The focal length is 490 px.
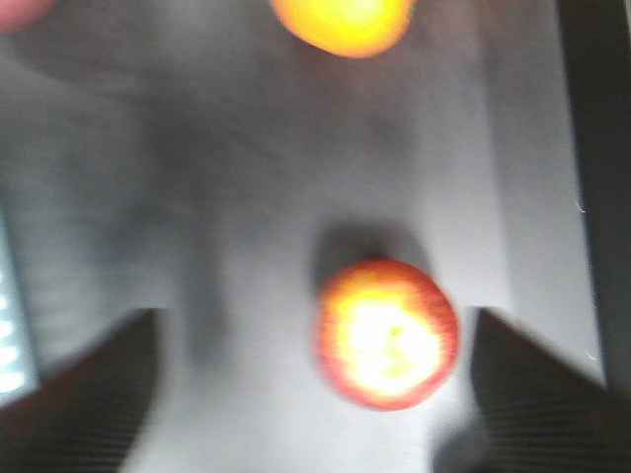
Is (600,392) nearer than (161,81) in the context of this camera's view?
Yes

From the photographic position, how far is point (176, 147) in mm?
257

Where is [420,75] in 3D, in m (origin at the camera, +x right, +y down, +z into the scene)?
(0.057, -0.089, 0.270)

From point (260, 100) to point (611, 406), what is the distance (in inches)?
8.65

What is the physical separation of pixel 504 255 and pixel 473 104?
8.8 cm

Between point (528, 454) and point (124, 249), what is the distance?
21.6cm

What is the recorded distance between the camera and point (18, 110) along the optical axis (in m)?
0.252

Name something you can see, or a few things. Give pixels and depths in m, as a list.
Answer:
- apple (388, 333): 0.205 m

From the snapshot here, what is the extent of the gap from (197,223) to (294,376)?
98mm

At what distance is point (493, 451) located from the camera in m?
0.291

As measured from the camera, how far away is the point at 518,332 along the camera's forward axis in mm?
105

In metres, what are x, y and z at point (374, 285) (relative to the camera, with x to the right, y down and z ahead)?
(0.026, 0.022, 0.217)

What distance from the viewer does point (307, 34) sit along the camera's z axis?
0.711ft

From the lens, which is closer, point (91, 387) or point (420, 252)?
point (91, 387)

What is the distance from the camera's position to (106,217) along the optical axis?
0.255 meters

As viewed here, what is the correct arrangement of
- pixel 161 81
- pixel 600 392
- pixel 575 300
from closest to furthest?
pixel 600 392, pixel 161 81, pixel 575 300

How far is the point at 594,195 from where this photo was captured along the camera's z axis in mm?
276

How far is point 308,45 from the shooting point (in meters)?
0.268
